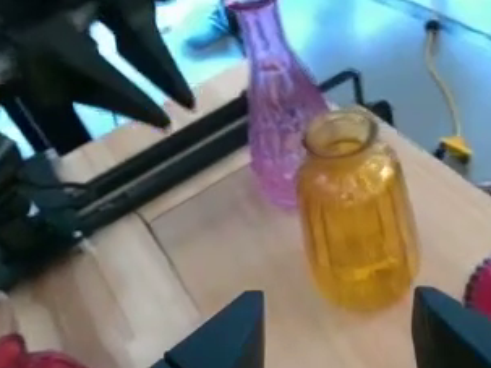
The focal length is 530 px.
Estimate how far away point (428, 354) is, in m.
0.093
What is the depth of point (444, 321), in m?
0.087
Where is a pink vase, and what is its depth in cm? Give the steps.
Pixel: (286, 98)
Endpoints: (249, 97), (316, 86)
Span in pixels = √((316 − 249)² + (97 − 86)²) = 68 px
Actual span ≈ 4.4 cm
Depth = focal length × actual span / span in pixels = 530 × 4.4 / 68 = 34.3 cm
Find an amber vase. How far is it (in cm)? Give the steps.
Pixel: (354, 198)
Endpoints: (302, 222), (407, 198)
Span in pixels = √((407 − 302)² + (222 − 198)²) = 108 px
Actual span ≈ 5.5 cm
Depth = focal length × actual span / span in pixels = 530 × 5.5 / 108 = 27.0 cm
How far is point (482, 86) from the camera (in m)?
1.994
